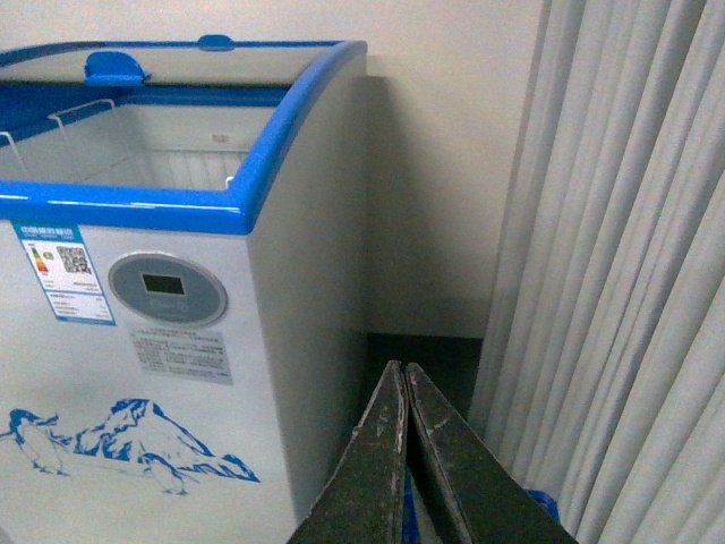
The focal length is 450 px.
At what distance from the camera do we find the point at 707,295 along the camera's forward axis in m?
0.38

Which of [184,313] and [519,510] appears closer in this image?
[519,510]

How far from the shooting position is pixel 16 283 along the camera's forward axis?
1.407 ft

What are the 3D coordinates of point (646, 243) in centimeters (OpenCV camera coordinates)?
(27.5, -3.3, 43.5)

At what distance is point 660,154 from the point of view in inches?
16.30

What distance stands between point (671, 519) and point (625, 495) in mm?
71

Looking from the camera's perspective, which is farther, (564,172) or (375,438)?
(564,172)

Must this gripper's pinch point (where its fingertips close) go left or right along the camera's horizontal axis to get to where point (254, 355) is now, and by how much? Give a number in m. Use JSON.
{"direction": "left", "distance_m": 0.110}

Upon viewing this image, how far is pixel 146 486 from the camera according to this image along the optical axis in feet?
1.91

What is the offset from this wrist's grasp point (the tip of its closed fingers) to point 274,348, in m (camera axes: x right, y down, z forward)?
(-0.093, 0.046, 0.337)

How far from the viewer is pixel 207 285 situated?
0.39 m

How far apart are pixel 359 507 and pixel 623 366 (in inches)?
19.74

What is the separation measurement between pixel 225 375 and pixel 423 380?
1.286 feet

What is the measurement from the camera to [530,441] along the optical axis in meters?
0.76

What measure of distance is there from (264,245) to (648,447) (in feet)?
1.39

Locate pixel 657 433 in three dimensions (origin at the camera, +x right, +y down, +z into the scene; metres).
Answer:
(0.286, 0.152, 0.434)

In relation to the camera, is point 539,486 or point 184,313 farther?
point 539,486

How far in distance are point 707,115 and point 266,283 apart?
38.6 cm

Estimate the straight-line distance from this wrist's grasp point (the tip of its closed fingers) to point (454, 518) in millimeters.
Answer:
39

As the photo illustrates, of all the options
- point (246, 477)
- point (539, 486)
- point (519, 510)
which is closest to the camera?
point (519, 510)

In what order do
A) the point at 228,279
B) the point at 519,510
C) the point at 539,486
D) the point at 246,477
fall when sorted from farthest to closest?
the point at 539,486 > the point at 246,477 > the point at 228,279 > the point at 519,510

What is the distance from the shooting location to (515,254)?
777 millimetres

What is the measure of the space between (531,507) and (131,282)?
41.3cm

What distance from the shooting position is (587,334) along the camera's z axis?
56.4 cm

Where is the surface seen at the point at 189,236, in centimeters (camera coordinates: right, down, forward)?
(-14.1, -3.3, 36.6)

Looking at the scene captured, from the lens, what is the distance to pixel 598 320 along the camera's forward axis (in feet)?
1.76

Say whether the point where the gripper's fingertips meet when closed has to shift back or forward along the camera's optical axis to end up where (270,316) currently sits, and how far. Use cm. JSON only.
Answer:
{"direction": "forward", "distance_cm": 32.1}
